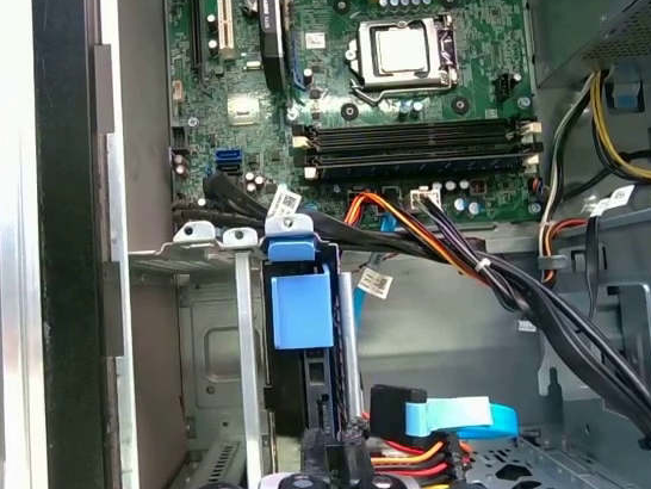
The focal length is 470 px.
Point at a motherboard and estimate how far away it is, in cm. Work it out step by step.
Location: (334, 86)
Endpoints: (172, 98), (532, 98)
Size in pixels = 532 − 172 = 360 px
Physical size ≈ 24.2 cm
Distance from the camera = focal length × physical size ÷ size in pixels = 470 × 24.2 ÷ 360 = 31.6 cm
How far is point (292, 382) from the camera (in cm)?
17.1
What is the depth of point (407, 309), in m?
0.326
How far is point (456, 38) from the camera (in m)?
0.319
